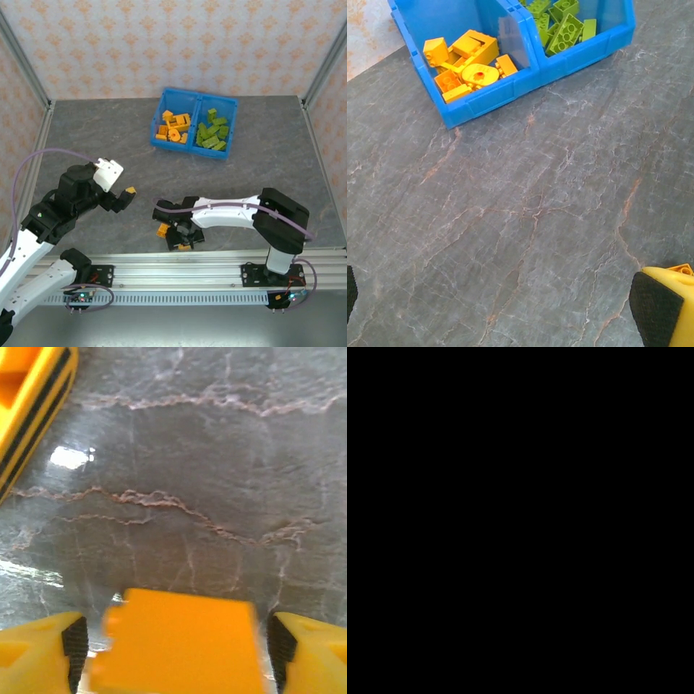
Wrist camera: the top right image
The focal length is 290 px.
Measured sideways from the fingers, the position of the blue bin at (x=485, y=103) is 0.4 in left.
The forward distance from the fingertips along the approach axis to the blue bin at (x=485, y=103) is 13.3 in.
